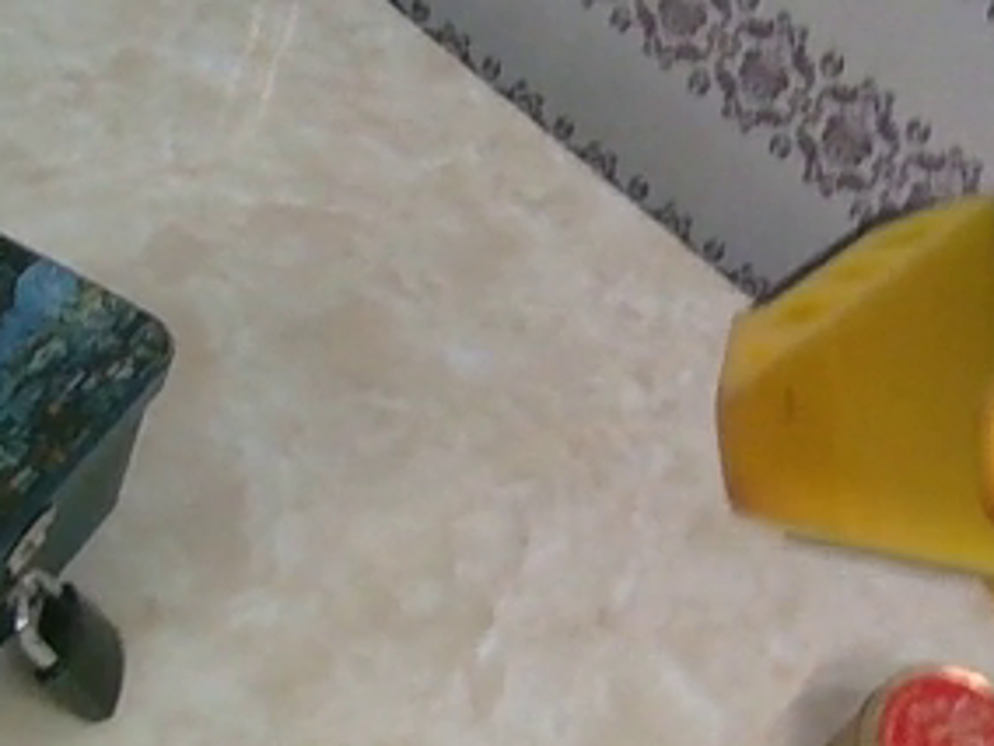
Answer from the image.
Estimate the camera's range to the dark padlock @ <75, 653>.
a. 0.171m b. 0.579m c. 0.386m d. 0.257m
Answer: c
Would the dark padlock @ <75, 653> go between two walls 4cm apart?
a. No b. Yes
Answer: b
